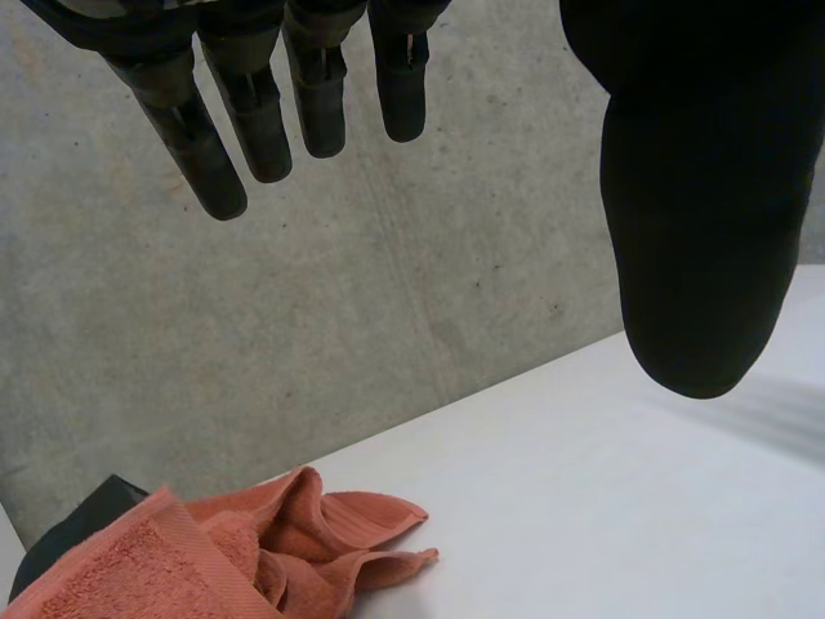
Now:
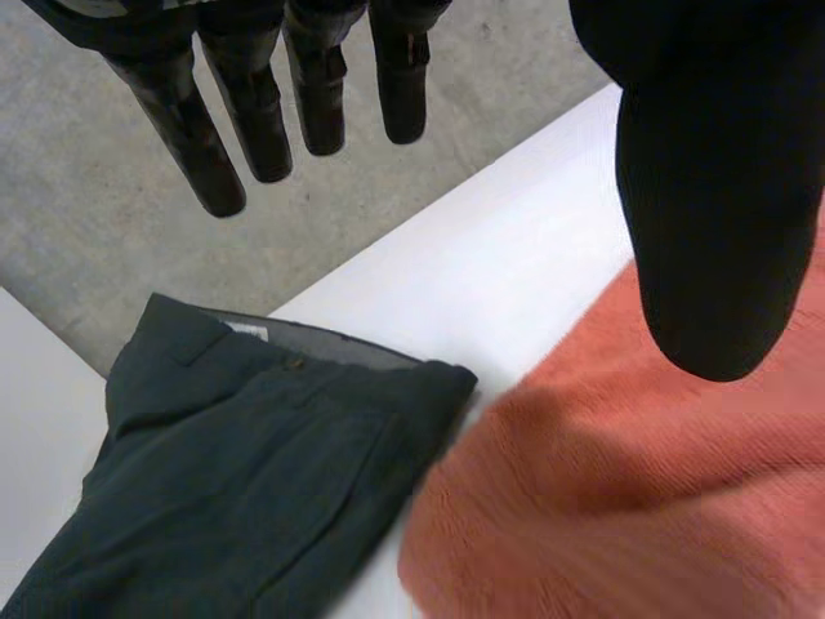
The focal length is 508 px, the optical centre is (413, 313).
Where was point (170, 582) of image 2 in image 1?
out of view
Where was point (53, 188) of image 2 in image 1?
[53, 341]
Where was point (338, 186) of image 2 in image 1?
[319, 390]
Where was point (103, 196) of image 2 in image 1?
[97, 356]
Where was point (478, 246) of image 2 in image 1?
[435, 493]
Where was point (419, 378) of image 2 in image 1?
out of view
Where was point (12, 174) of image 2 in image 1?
[21, 321]
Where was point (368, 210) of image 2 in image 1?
[340, 418]
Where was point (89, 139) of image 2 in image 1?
[105, 306]
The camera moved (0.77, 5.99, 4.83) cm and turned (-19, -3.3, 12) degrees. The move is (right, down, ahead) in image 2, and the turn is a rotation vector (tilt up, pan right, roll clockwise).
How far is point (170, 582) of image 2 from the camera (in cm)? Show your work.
Same point in image 1: out of view, so can't triangulate
Depth ≈ 23.5 cm
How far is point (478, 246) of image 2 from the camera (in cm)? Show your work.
Same point in image 1: (435, 493)
Lens distortion: small
Without the rotation = (435, 493) rotated by (19, 3.3, -12) degrees = (480, 308)
Disparity in y = 308 - 246 = 62 px
Pixels from centre = 308 - 313 = -5 px
Depth = (focal length × move down - pixels from centre × move ahead) / disparity = (508 × 5.99 - (-5) × 4.83) / 62 = (3042.92 - (-24.15)) / 62 = 3067.07 / 62 = 49.5 cm
